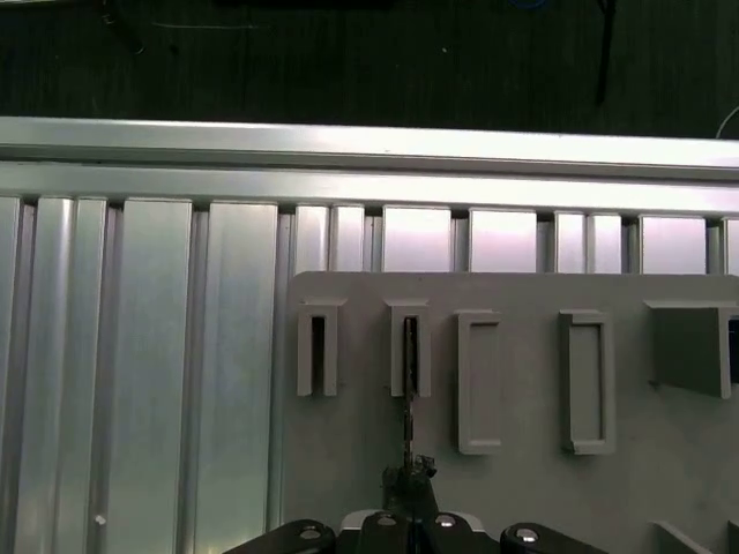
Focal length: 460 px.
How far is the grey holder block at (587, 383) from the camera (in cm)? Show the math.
True size: about 5.9 cm
Endpoints: (587, 311), (587, 454)
Apparent size = 454 - 311 = 143 px
Distance from the camera = focal length * true size / apparent size = 460 * 5.9 / 143 = 19.0 cm
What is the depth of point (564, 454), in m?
0.198
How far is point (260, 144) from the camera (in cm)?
20.6
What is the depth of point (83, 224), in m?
0.205
